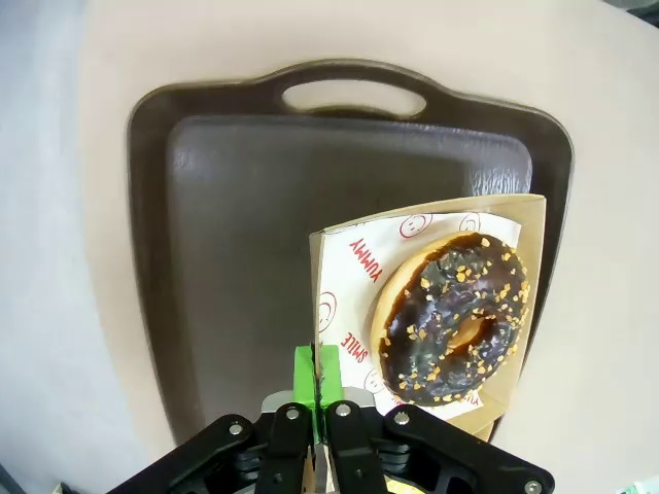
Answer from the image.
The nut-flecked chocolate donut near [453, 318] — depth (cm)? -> 16.1 cm
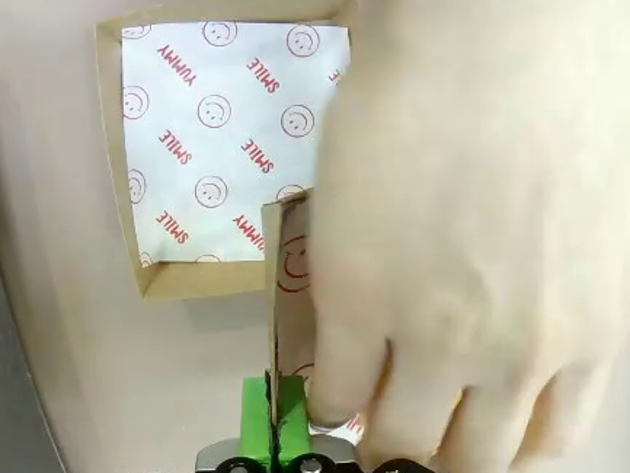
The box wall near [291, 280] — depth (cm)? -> 13.8 cm
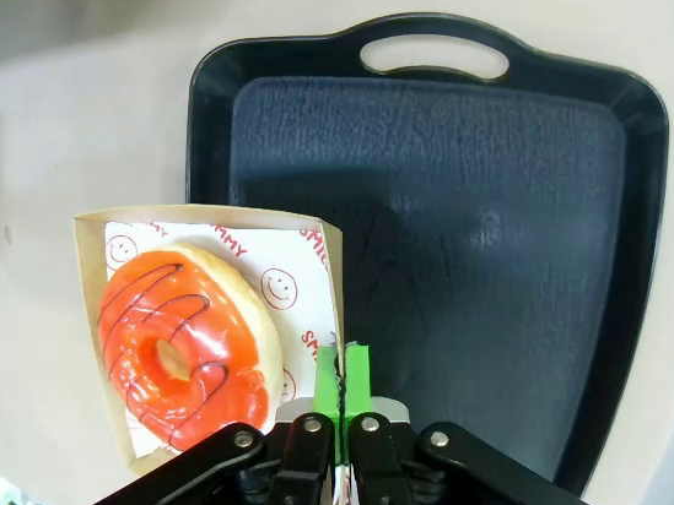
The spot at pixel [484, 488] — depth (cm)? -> 8.0 cm
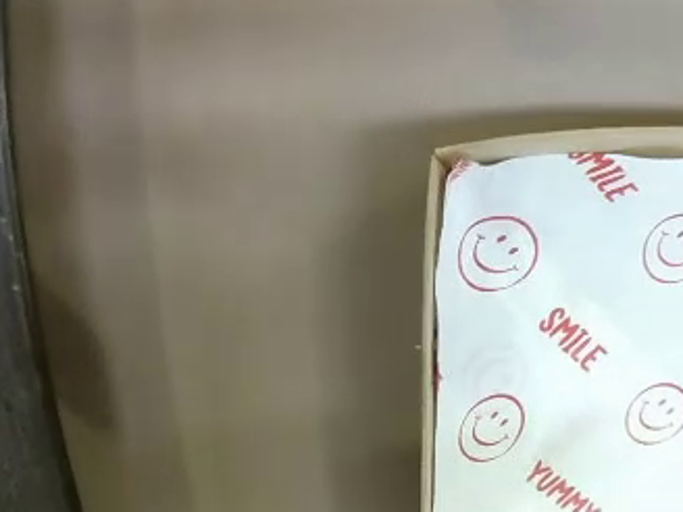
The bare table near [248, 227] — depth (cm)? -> 16.2 cm
